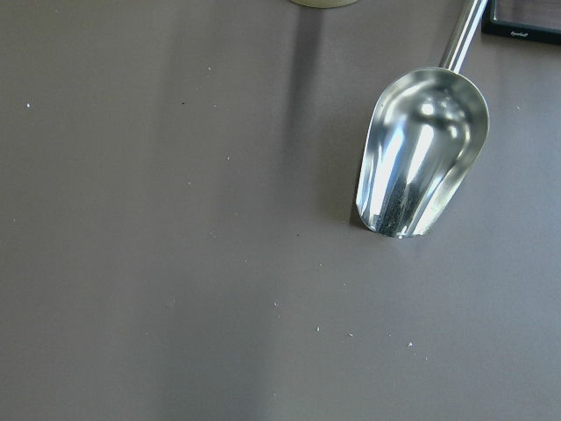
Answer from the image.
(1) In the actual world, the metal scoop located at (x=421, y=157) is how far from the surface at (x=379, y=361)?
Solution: 18.2 centimeters
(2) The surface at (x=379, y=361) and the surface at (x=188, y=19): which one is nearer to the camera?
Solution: the surface at (x=379, y=361)
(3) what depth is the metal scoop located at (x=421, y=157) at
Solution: 35.9 centimeters
